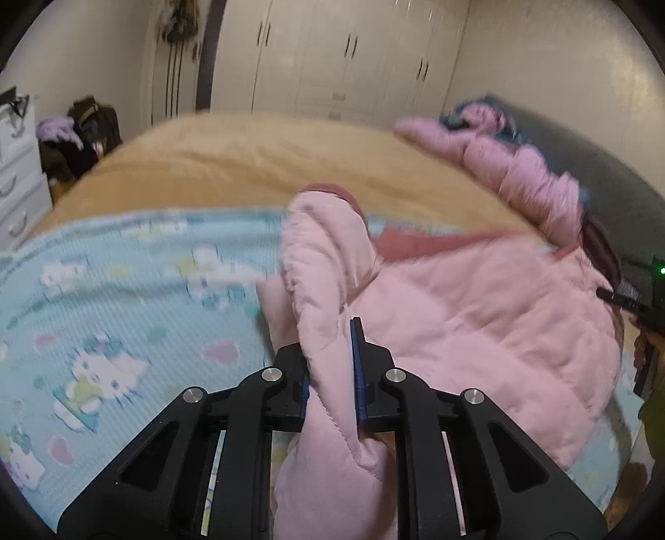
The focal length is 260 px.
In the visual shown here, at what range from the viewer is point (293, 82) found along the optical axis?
6.187 ft

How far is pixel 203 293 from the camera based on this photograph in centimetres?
26.1

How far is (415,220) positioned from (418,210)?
65 mm

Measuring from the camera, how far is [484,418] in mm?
54

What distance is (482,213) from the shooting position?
0.70m

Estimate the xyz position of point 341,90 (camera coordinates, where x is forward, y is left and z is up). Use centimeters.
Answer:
(203.2, -9.6, 166.1)

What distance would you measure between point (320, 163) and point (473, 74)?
8.216 feet

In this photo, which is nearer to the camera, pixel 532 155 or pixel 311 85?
pixel 532 155

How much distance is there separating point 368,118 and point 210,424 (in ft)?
8.98

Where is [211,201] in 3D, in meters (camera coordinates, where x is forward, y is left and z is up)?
(0.411, 0.214, 0.113)

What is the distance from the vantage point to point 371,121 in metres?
2.31

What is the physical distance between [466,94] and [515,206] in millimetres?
1980

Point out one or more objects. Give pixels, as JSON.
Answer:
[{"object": "pink quilted jacket", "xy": [477, 315]}]

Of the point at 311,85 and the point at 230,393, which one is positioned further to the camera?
the point at 311,85

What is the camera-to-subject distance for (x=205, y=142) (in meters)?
0.69

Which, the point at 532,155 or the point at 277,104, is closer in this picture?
the point at 532,155

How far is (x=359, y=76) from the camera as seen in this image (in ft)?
6.43

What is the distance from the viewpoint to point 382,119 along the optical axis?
2316mm
